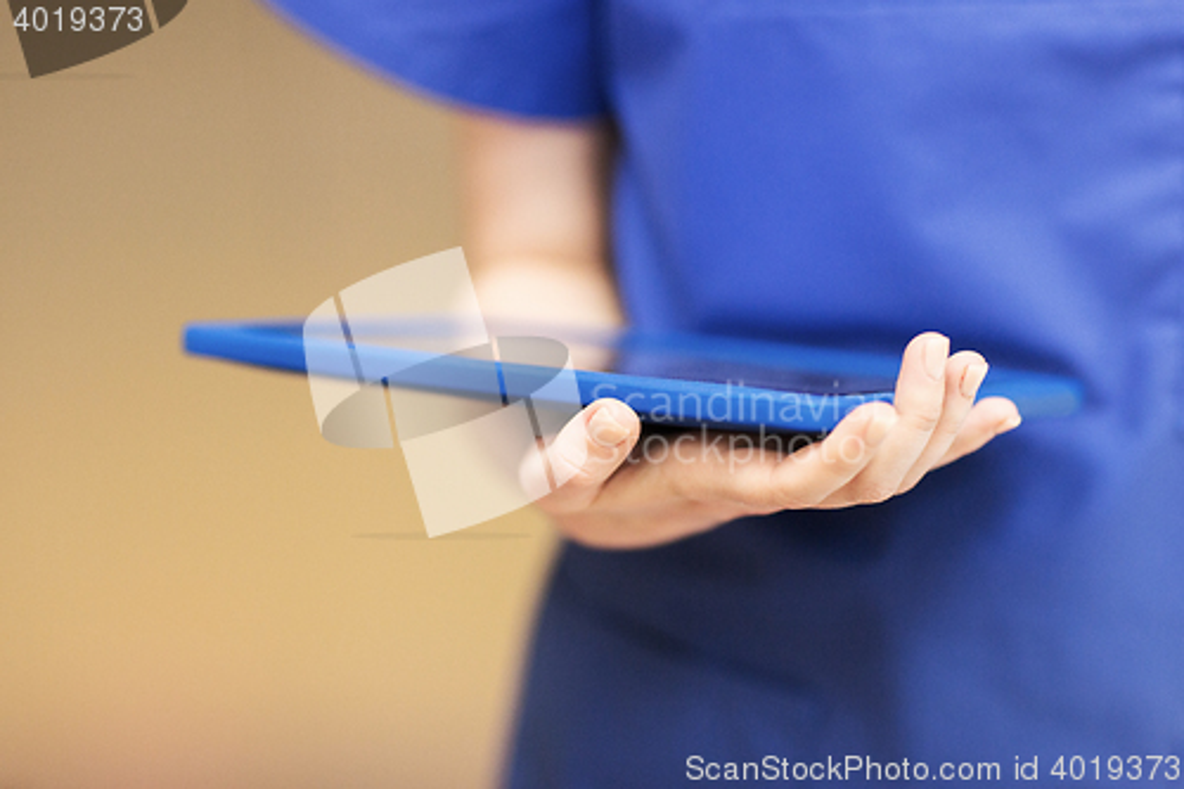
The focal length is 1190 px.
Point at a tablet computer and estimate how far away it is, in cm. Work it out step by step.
Position in the image: (619, 368)
Endpoints: (185, 340), (1080, 403)
Size in the image = √((1080 - 185)² + (403 - 340)²) = 897 px
True size ≈ 25.0 cm
Depth = focal length · true size / size in the image = 1190 · 25.0 / 897 = 33.2 cm
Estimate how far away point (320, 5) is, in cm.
49.9
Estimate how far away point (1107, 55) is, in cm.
39.9
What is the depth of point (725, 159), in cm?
46.1
